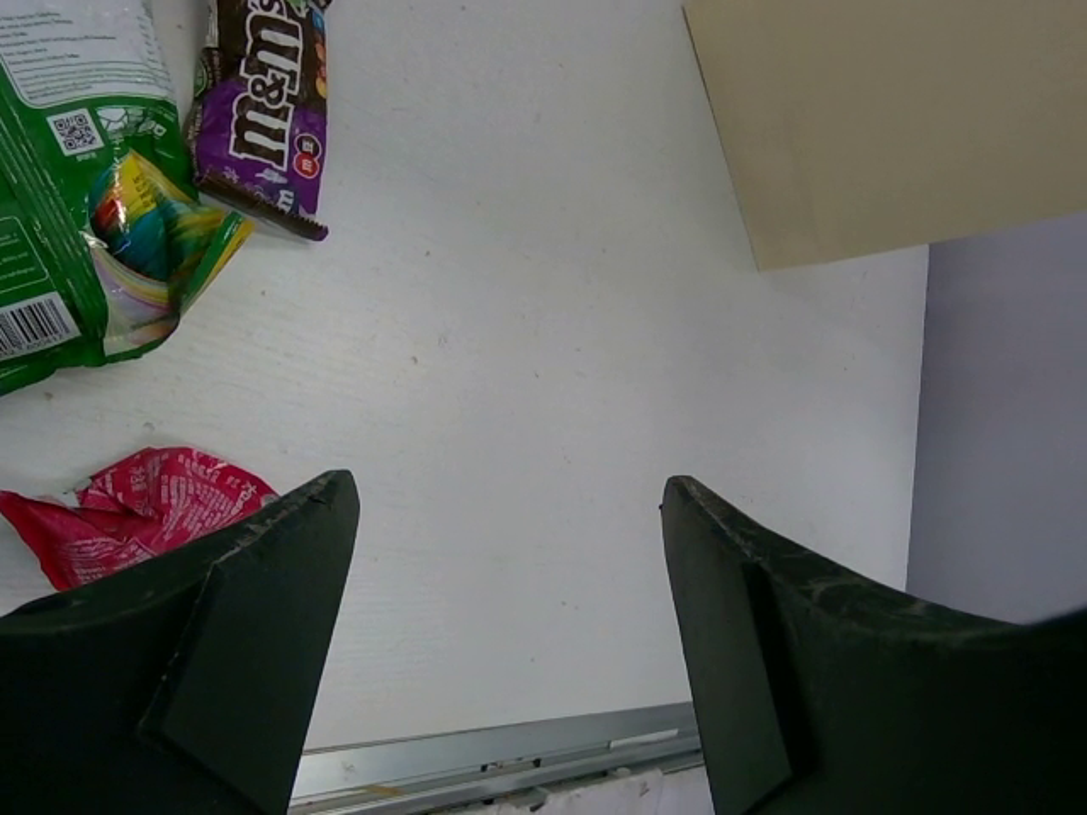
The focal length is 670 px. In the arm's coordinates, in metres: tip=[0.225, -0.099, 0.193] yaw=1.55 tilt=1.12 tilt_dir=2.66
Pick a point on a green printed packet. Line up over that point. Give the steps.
Green printed packet: pixel (111, 247)
Where the gripper would land: (248, 469)
Gap right in the picture ~ -0.055 m
Gap up in the picture ~ 0.076 m
Picture right, in the arm's axes = (cos(yaw), sin(yaw)) = (cos(1.55), sin(1.55)) = (0.021, 1.000)
Picture up, in the arm's axes = (-sin(yaw), cos(yaw)) = (-1.000, 0.021)
Move = gap right * picture right + gap up * picture up = -0.055 * (0.021, 1.000) + 0.076 * (-1.000, 0.021) = (-0.077, -0.053) m
New position = tip + move = (0.225, -0.099) + (-0.077, -0.053) = (0.148, -0.152) m
Length of the move = sqrt((-0.077)**2 + (-0.053)**2) = 0.093 m
Lined up before the move (within 0.02 m)? 0.093 >= 0.02, so no
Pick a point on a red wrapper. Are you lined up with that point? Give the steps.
Red wrapper: pixel (160, 500)
Where the gripper would land: (248, 469)
Gap right in the picture ~ -0.036 m
Gap up in the picture ~ -0.011 m
Picture right, in the arm's axes = (cos(yaw), sin(yaw)) = (cos(1.55), sin(1.55)) = (0.021, 1.000)
Picture up, in the arm's axes = (-sin(yaw), cos(yaw)) = (-1.000, 0.021)
Move = gap right * picture right + gap up * picture up = -0.036 * (0.021, 1.000) + (-0.011) * (-1.000, 0.021) = (0.010, -0.036) m
New position = tip + move = (0.225, -0.099) + (0.010, -0.036) = (0.235, -0.135) m
Length of the move = sqrt(0.010**2 + (-0.036)**2) = 0.037 m
Lined up (within 0.02 m)? 0.037 >= 0.02, so no
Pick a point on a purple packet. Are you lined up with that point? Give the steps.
Purple packet: pixel (259, 119)
Where the gripper would land: (248, 469)
Gap right in the picture ~ -0.003 m
Gap up in the picture ~ 0.142 m
Picture right, in the arm's axes = (cos(yaw), sin(yaw)) = (cos(1.55), sin(1.55)) = (0.021, 1.000)
Picture up, in the arm's axes = (-sin(yaw), cos(yaw)) = (-1.000, 0.021)
Move = gap right * picture right + gap up * picture up = -0.003 * (0.021, 1.000) + 0.142 * (-1.000, 0.021) = (-0.142, 0.000) m
New position = tip + move = (0.225, -0.099) + (-0.142, 0.000) = (0.083, -0.099) m
Length of the move = sqrt((-0.142)**2 + 0.000**2) = 0.142 m
Lined up (within 0.02 m)? 0.142 >= 0.02, so no
